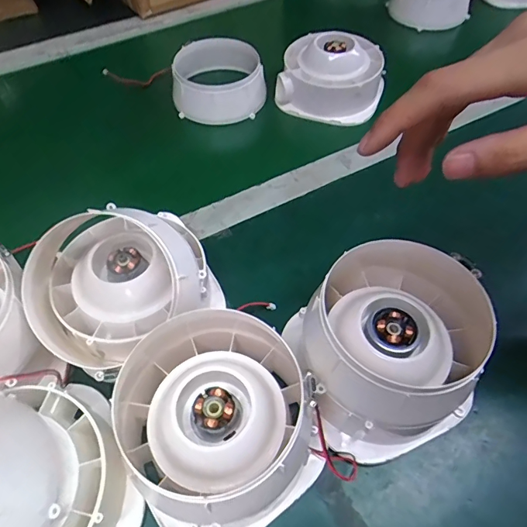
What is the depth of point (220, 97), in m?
0.568
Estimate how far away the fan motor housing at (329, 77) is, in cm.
57.6
